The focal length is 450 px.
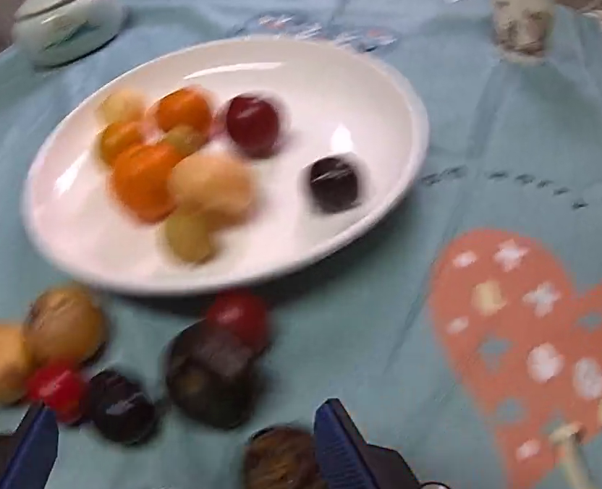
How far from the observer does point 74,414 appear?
6.71 inches

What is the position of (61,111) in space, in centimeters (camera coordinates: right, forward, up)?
(-21.1, 35.3, 12.9)

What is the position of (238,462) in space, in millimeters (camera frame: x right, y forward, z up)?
(-23, 169, -91)

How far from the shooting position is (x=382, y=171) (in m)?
0.248

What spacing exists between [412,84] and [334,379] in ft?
0.826

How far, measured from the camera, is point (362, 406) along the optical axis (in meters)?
0.184

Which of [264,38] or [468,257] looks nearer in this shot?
[468,257]

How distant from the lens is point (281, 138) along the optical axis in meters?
0.292

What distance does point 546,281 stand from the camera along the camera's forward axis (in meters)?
0.216

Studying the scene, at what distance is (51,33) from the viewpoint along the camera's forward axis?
0.394 metres

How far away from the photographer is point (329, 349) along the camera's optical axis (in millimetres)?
201

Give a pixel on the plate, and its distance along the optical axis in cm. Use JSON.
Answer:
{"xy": [369, 111], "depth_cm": 28.9}

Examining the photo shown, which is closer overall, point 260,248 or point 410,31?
point 260,248

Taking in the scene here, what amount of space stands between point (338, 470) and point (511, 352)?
0.441 feet

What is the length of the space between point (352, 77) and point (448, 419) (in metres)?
0.233

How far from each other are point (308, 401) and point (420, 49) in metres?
0.331

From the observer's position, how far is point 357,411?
0.182 m

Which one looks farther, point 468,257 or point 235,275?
point 468,257
